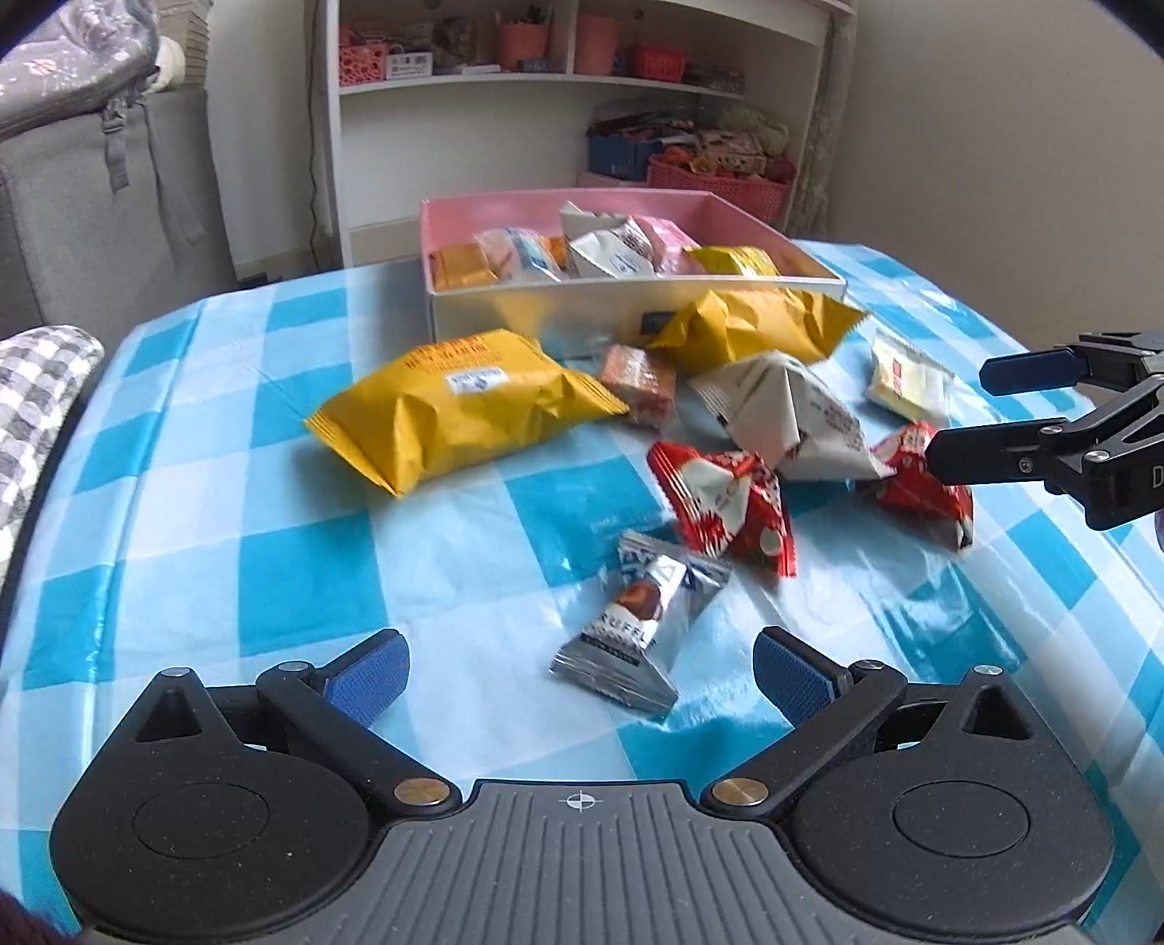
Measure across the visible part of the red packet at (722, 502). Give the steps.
True span ≈ 3.8 cm
Endpoints: (716, 556), (728, 451)
Apparent span = √((728 - 716)² + (556 - 451)²) = 106 px
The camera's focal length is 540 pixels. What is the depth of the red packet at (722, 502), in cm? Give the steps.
Distance = focal length · true span / apparent span = 540 · 3.8 / 106 = 19.4 cm
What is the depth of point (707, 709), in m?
0.16
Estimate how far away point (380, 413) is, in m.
0.19
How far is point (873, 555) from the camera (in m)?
0.20
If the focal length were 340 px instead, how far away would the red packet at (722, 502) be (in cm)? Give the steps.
Distance = focal length · true span / apparent span = 340 · 3.8 / 106 = 12.2 cm
